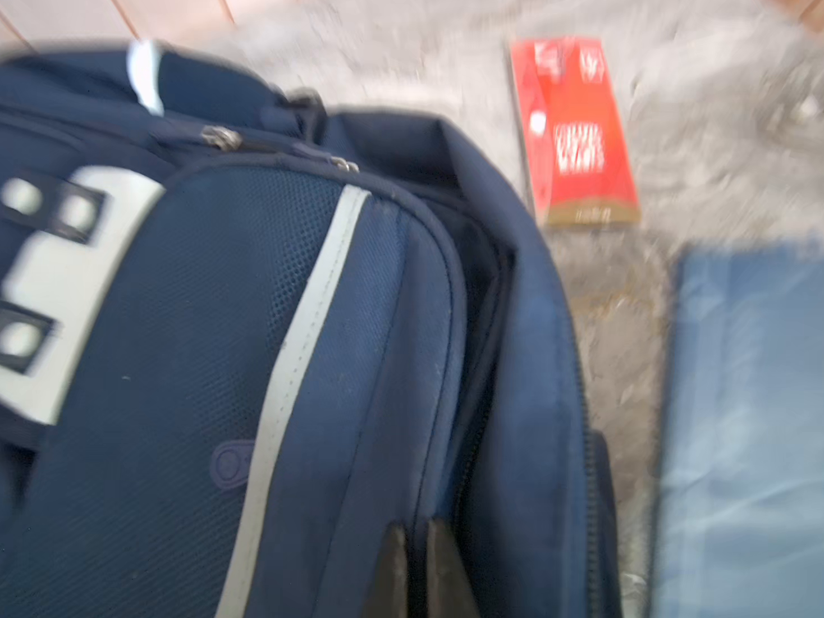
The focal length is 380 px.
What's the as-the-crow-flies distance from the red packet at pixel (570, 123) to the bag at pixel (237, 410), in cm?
Around 29.9 centimetres, point to point.
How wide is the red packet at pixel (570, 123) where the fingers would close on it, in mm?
Roughly 79 millimetres.
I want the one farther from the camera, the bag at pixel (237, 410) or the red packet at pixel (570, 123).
I'd go with the red packet.
